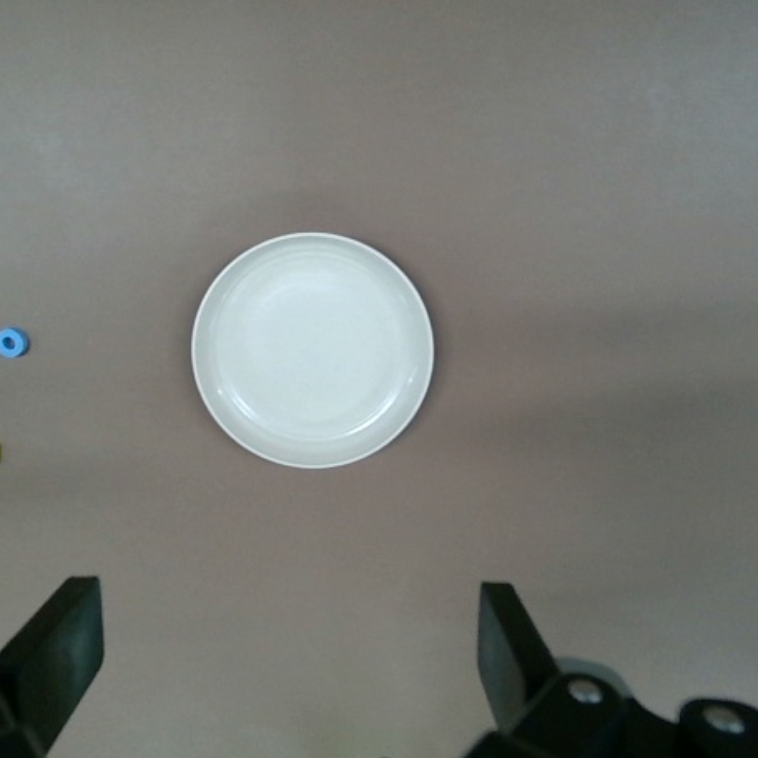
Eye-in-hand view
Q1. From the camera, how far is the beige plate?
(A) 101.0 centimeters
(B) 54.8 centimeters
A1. (B) 54.8 centimeters

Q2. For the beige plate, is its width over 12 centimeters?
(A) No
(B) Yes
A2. (B) Yes

